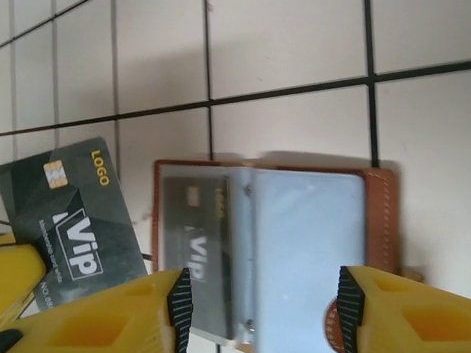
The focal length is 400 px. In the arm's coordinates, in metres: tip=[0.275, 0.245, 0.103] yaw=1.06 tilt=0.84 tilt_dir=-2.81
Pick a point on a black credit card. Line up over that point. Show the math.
Black credit card: pixel (61, 194)
Spot straight below the gripper: (404, 233)
Gap right in the picture ≈ -0.114 m
Gap up in the picture ≈ 0.017 m
Picture right, in the arm's axes = (cos(yaw), sin(yaw)) = (cos(1.06), sin(1.06)) = (0.489, 0.872)
Picture up, in the arm's axes = (-sin(yaw), cos(yaw)) = (-0.872, 0.489)
Move = gap right * picture right + gap up * picture up = -0.114 * (0.489, 0.872) + 0.017 * (-0.872, 0.489) = (-0.071, -0.091) m
Target = tip + move = (0.275, 0.245) + (-0.071, -0.091) = (0.204, 0.154) m
Length of the move = sqrt((-0.071)^2 + (-0.091)^2) = 0.115 m
Lined up to begin with (within 0.02 m)? 0.115 >= 0.02, so no
